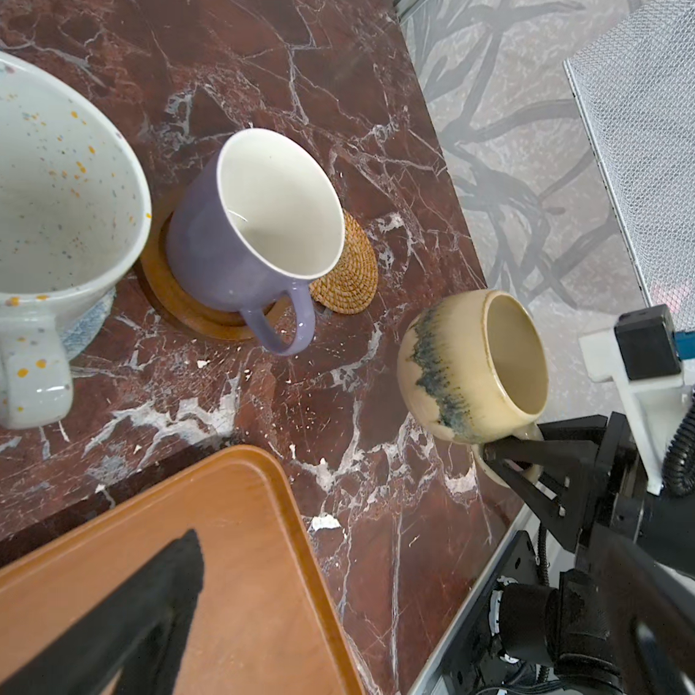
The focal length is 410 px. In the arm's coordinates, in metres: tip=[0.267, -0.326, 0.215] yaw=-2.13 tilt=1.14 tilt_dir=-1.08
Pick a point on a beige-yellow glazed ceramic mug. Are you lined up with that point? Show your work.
Beige-yellow glazed ceramic mug: pixel (472, 369)
Going straight down, the gripper lands at: (111, 552)
Offset right in the picture ≈ 0.129 m
Offset up in the picture ≈ 0.092 m
Picture right, in the arm's axes = (cos(yaw), sin(yaw)) = (cos(-2.13), sin(-2.13)) = (-0.531, -0.848)
Picture up, in the arm's axes = (-sin(yaw), cos(yaw)) = (0.848, -0.531)
Move = offset right × picture right + offset up × picture up = 0.129 × (-0.531, -0.848) + 0.092 × (0.848, -0.531) = (0.010, -0.158) m
Goal = tip + move = (0.267, -0.326) + (0.010, -0.158) = (0.277, -0.484) m
Distance to move = √(0.010² + (-0.158)²) = 0.158 m
Lined up (within 0.02 m)? 0.158 ≥ 0.02, so no
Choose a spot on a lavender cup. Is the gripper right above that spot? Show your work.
Lavender cup: pixel (256, 228)
Going straight down, the gripper lands at: (111, 552)
Offset right in the picture ≈ 0.037 m
Offset up in the picture ≈ 0.203 m
Picture right, in the arm's axes = (cos(yaw), sin(yaw)) = (cos(-2.13), sin(-2.13)) = (-0.531, -0.848)
Picture up, in the arm's axes = (-sin(yaw), cos(yaw)) = (0.848, -0.531)
Move = offset right × picture right + offset up × picture up = 0.037 × (-0.531, -0.848) + 0.203 × (0.848, -0.531) = (0.152, -0.139) m
Goal = tip + move = (0.267, -0.326) + (0.152, -0.139) = (0.419, -0.465) m
Distance to move = √(0.152² + (-0.139)²) = 0.206 m
Lined up (within 0.02 m)? 0.206 ≥ 0.02, so no
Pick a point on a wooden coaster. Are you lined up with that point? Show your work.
Wooden coaster: pixel (342, 290)
Going straight down, the gripper lands at: (111, 552)
Offset right in the picture ≈ 0.136 m
Offset up in the picture ≈ 0.202 m
Picture right, in the arm's axes = (cos(yaw), sin(yaw)) = (cos(-2.13), sin(-2.13)) = (-0.531, -0.848)
Picture up, in the arm's axes = (-sin(yaw), cos(yaw)) = (0.848, -0.531)
Move = offset right × picture right + offset up × picture up = 0.136 × (-0.531, -0.848) + 0.202 × (0.848, -0.531) = (0.099, -0.223) m
Goal = tip + move = (0.267, -0.326) + (0.099, -0.223) = (0.366, -0.549) m
Distance to move = √(0.099² + (-0.223)²) = 0.244 m
Lined up (within 0.02 m)? 0.244 ≥ 0.02, so no
